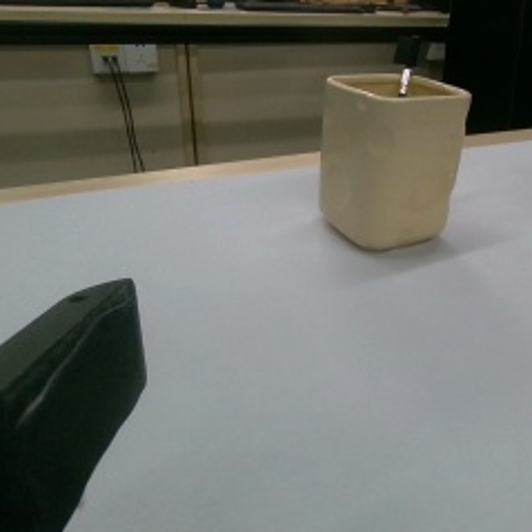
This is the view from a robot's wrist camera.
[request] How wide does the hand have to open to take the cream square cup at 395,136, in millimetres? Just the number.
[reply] 96
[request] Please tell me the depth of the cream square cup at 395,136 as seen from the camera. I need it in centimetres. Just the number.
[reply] 30.1
